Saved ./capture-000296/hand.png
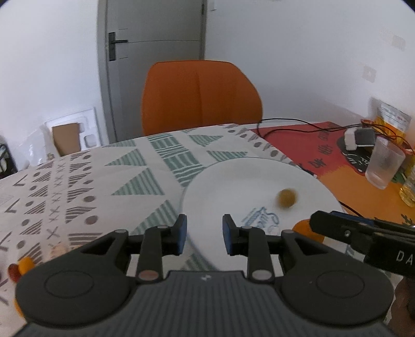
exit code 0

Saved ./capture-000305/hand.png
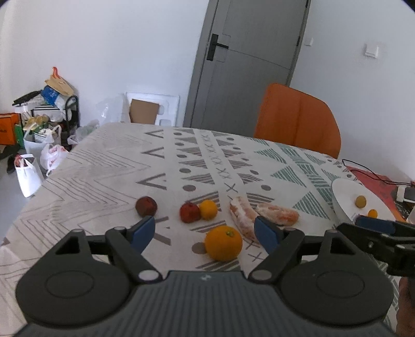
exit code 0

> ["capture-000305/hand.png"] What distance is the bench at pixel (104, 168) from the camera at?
0.267m.
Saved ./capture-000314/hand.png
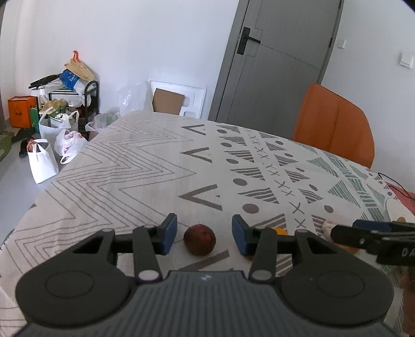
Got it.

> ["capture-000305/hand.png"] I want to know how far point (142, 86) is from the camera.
1.415m.
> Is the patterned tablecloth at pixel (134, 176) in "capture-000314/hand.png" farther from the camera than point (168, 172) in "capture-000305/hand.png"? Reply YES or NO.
NO.
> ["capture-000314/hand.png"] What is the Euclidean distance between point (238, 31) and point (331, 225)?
1.471m.
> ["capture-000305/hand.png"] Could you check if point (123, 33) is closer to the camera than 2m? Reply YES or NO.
YES.
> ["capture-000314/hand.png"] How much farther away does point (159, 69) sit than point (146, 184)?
1.125m.
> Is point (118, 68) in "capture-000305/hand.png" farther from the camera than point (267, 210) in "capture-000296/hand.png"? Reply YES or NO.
YES.
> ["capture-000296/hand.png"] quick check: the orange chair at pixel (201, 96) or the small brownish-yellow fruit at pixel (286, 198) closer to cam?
The small brownish-yellow fruit.
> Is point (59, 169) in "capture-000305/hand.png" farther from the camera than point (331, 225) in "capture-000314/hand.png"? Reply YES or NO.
YES.
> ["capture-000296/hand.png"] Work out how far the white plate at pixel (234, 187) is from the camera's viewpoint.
0.266m.
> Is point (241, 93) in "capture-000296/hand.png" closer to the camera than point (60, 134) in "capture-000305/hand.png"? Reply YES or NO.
YES.
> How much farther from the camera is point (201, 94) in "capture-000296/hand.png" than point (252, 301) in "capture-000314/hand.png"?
0.639m.
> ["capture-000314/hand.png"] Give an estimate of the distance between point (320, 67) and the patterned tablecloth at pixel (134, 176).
1.769m.
